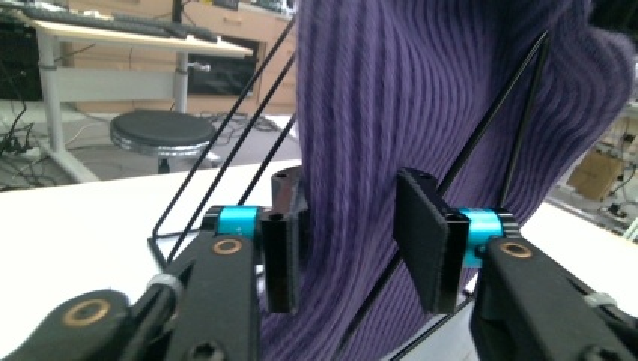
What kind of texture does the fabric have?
Ribbed, with raised lines

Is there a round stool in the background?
Yes, there is a dark round stool behind the white table.

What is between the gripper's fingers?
Purple knitted fabric

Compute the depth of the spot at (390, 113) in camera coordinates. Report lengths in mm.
around 114mm

